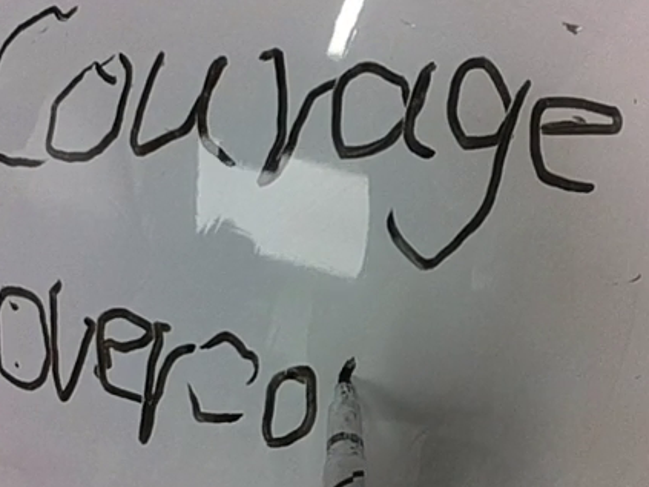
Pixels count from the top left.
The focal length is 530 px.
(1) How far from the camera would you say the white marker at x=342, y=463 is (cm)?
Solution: 10.3 cm.
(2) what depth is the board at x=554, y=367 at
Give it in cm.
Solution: 13.1 cm.
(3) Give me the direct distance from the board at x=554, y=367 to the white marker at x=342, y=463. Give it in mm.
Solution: 66 mm.
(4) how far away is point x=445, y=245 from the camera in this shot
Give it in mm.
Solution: 132 mm.
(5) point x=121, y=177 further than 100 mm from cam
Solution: Yes.
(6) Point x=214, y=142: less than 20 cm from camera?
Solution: Yes.
